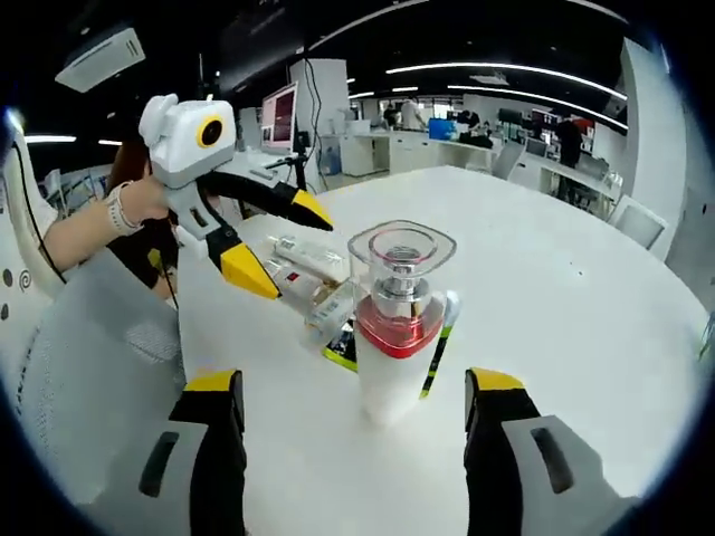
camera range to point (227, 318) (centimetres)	29.3
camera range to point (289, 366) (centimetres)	22.9
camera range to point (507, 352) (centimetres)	21.2
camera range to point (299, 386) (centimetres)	21.0
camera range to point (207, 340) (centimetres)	26.1
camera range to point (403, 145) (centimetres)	251.4
